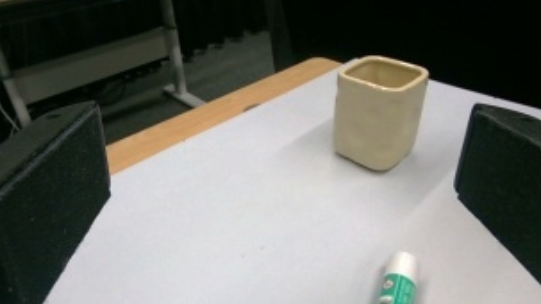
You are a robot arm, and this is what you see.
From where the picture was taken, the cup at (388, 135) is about 41.7 cm away.
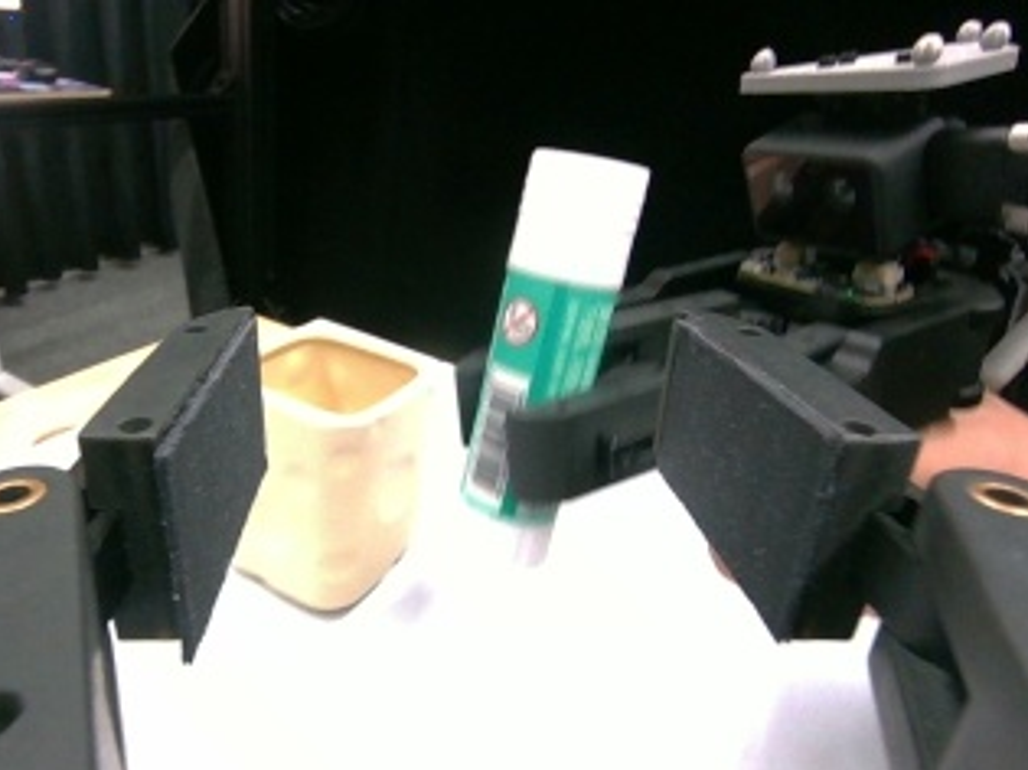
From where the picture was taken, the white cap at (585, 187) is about 15.1 cm away.
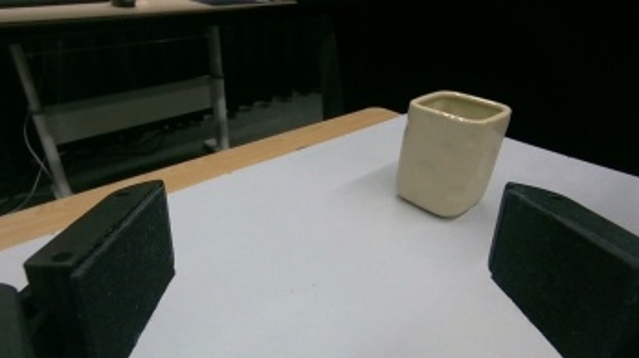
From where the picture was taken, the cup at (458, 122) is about 36.0 cm away.
